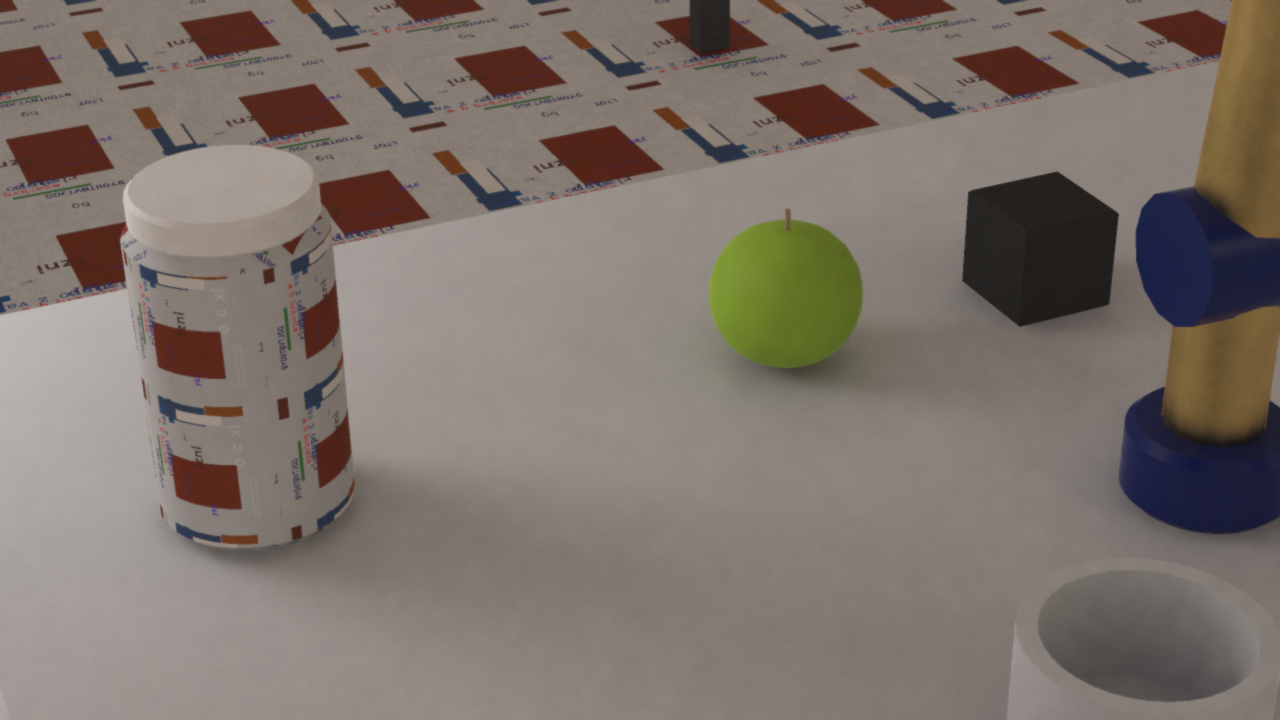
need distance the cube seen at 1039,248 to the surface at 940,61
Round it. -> Approximately 78 inches.
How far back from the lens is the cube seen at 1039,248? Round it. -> 41 inches or so.
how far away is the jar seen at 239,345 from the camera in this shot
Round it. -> Maybe 34 inches.
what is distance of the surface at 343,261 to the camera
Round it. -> About 45 inches from the camera.
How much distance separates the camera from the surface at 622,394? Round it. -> It's 40 inches away.
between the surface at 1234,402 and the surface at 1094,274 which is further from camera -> The surface at 1094,274 is further away.
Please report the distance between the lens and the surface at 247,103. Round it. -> 113 inches or so.
